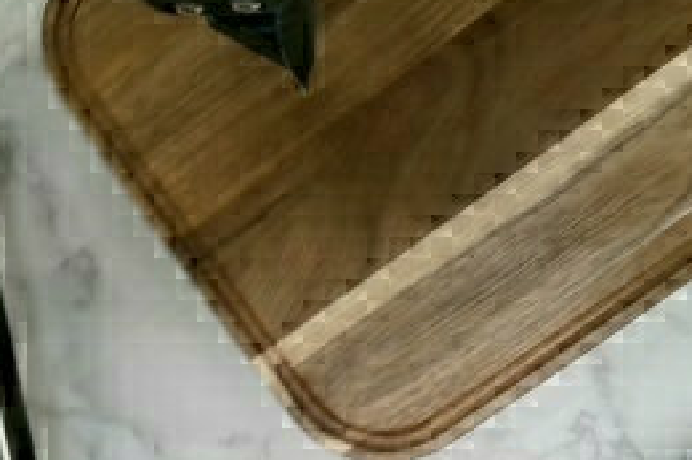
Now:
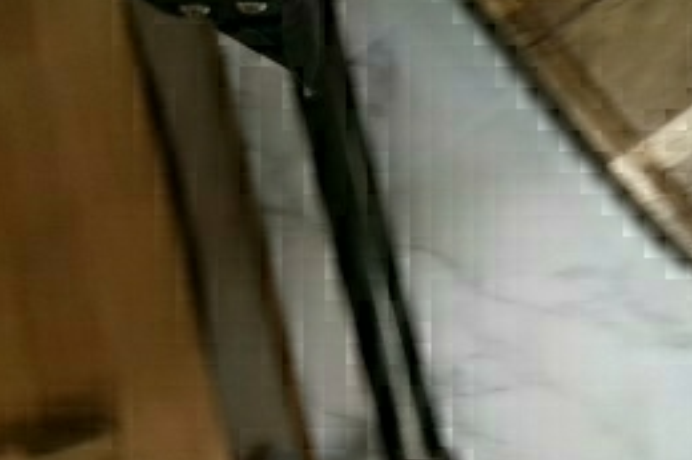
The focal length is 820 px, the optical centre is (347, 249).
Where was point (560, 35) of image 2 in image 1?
[218, 256]
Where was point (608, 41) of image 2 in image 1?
[252, 262]
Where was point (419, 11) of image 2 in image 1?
[117, 226]
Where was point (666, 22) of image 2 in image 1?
[296, 249]
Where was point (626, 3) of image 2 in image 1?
[266, 233]
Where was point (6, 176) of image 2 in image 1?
out of view
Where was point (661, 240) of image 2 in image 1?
[298, 416]
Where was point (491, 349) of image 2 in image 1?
out of view
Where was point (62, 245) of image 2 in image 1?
out of view
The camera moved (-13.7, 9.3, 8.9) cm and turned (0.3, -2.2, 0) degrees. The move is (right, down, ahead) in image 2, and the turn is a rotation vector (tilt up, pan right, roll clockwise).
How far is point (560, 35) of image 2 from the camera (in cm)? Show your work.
Same point in image 1: (218, 256)
Lens distortion: small
Corrected for the turn = (218, 256) rotated by (-0.3, 2.2, 0) degrees = (250, 260)
Parallax in x = 250 − 560 = -310 px
Pixels from centre = 250 − 347 = -97 px
Depth = (focal length × move right − pixels from centre × move ahead) ÷ parallax = (820 × (-13.7) − (-97) × 8.9) ÷ (-310) = (-11234 − (-863.3)) ÷ (-310) = -10370.7 ÷ (-310) = 33.5 cm
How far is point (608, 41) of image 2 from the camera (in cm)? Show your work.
Same point in image 1: (252, 262)
Lens distortion: small
Corrected for the turn = (252, 262) rotated by (-0.3, 2.2, 0) degrees = (284, 266)
Parallax in x = 284 − 608 = -324 px
Pixels from centre = 284 − 347 = -63 px
Depth = (focal length × move right − pixels from centre × move ahead) ÷ parallax = (820 × (-13.7) − (-63) × 8.9) ÷ (-324) = (-11234 − (-560.7)) ÷ (-324) = -10673.3 ÷ (-324) = 32.9 cm
